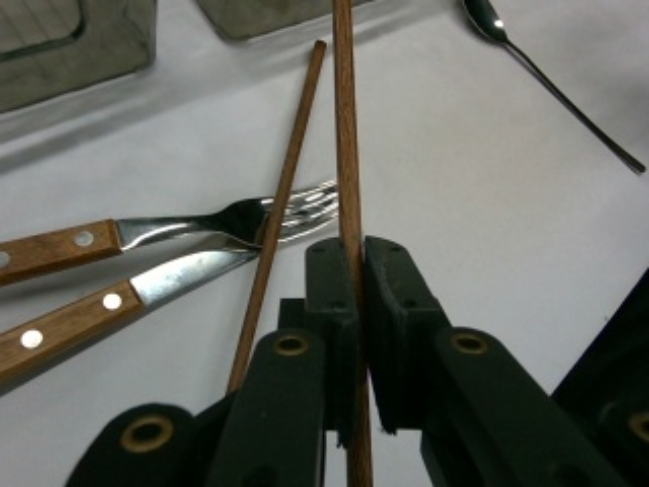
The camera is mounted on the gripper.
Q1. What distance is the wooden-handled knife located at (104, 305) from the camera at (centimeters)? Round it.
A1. 16 centimeters

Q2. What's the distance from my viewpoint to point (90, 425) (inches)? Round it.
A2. 6 inches

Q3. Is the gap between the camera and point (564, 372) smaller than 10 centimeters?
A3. No

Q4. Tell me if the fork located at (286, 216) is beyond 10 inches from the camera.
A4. No

